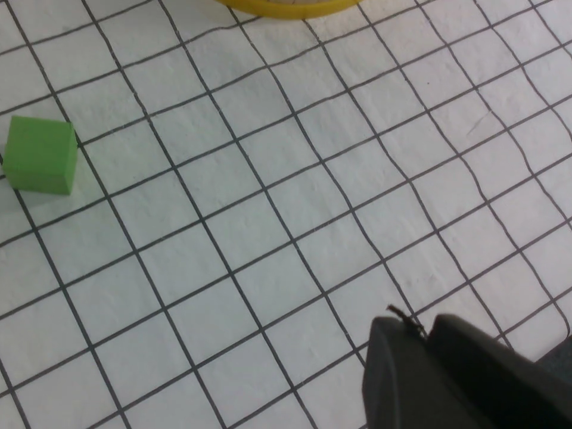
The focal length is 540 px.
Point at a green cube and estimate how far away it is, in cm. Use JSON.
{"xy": [39, 155], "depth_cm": 31.8}
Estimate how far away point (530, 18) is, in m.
0.47
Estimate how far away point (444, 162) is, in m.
0.41
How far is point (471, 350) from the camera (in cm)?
10.0
